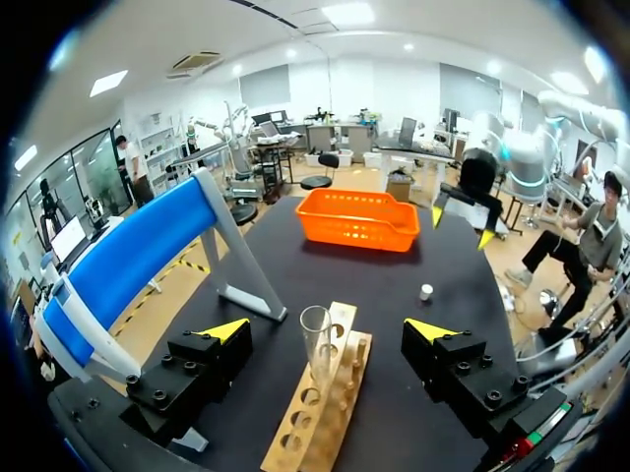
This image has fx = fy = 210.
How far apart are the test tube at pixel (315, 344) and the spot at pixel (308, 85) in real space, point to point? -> roughly 18.7 ft
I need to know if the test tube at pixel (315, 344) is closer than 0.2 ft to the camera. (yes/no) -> no
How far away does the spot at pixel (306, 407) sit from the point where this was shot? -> roughly 0.6 ft
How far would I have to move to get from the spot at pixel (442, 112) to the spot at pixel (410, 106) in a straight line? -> roughly 2.7 ft
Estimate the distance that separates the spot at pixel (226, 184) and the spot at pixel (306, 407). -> roughly 11.0 ft
